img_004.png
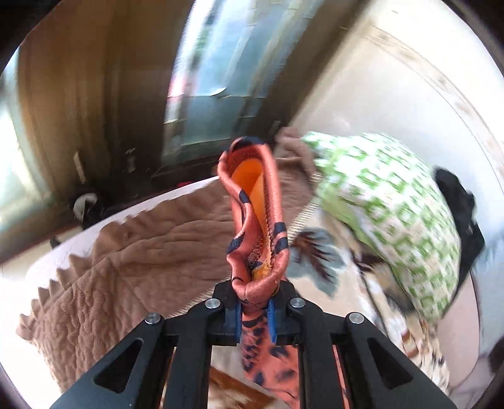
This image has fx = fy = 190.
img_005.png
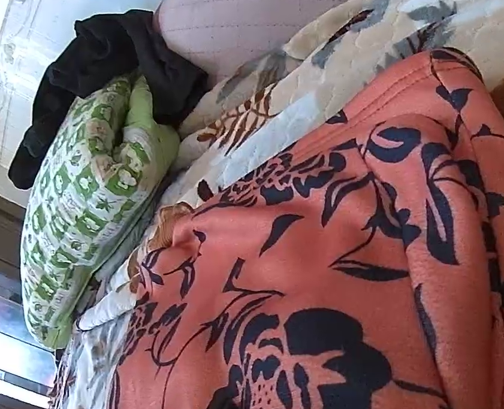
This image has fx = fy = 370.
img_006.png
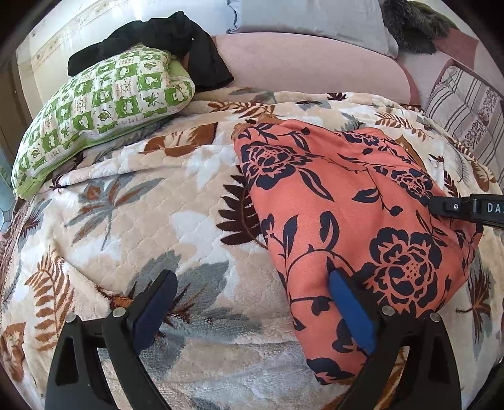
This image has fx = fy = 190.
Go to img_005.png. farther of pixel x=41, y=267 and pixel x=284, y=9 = pixel x=41, y=267
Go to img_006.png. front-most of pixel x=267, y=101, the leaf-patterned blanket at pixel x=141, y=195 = leaf-patterned blanket at pixel x=141, y=195
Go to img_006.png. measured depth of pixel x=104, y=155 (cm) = 27.7
